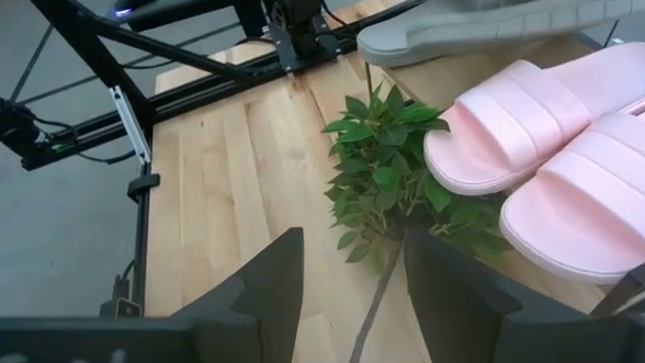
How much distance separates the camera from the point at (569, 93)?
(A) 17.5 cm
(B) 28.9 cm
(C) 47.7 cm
(B) 28.9 cm
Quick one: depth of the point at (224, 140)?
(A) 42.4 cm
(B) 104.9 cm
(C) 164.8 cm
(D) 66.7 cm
(D) 66.7 cm
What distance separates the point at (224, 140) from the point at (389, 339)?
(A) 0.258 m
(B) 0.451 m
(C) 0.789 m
(B) 0.451 m
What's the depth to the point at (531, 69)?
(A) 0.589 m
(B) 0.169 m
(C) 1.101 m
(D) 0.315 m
(D) 0.315 m
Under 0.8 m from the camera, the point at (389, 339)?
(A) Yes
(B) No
(A) Yes
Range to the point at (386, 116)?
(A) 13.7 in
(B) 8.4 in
(A) 13.7 in
